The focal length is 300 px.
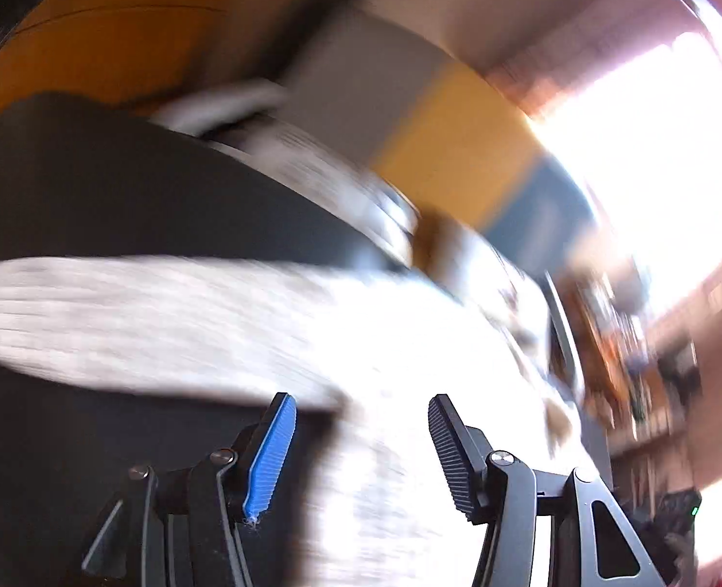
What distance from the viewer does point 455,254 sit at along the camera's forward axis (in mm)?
862

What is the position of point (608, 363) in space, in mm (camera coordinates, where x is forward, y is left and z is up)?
(1072, -1219, -314)

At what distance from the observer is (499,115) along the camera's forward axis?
0.78 metres

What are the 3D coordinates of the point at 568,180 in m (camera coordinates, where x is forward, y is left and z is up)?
(0.870, -0.774, 0.440)

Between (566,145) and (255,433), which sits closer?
(255,433)

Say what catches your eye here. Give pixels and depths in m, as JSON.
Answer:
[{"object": "pale grey-white garment", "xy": [245, 318], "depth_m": 0.275}]

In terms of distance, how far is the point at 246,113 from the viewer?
0.64 meters

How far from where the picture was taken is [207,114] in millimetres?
509

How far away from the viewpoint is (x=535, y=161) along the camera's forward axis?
33.01 inches

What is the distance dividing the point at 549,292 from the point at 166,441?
122.9 centimetres

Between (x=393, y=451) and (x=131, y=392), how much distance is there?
9.53 inches

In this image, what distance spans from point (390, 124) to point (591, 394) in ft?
4.98

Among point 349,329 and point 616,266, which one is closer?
point 349,329

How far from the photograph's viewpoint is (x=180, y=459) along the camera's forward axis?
17.1 centimetres

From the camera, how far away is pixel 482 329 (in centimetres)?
50.9

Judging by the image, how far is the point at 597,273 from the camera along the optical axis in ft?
4.21

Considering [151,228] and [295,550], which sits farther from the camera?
[151,228]

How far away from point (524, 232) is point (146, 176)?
112.5 cm
